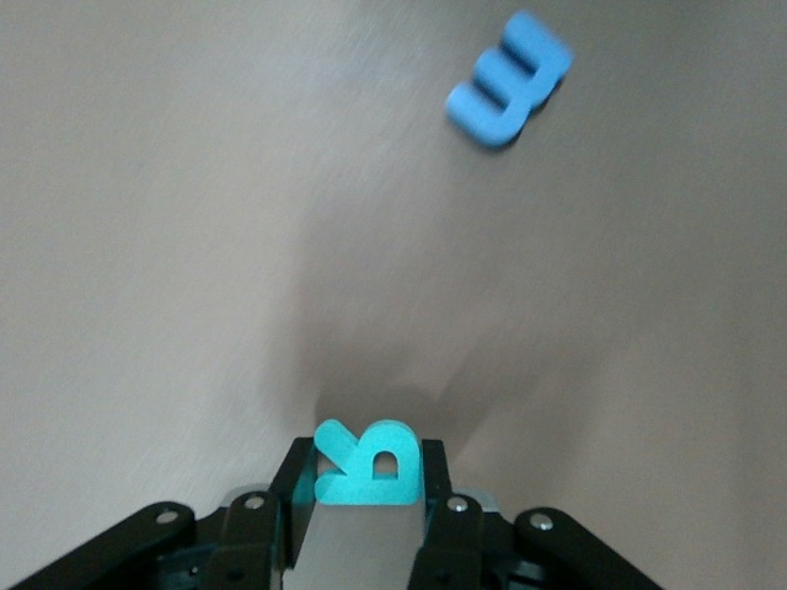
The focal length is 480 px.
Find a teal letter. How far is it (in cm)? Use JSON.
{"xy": [365, 460], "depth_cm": 15.0}
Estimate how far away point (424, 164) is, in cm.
15.5
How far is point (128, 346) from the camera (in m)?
0.16
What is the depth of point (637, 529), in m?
0.17
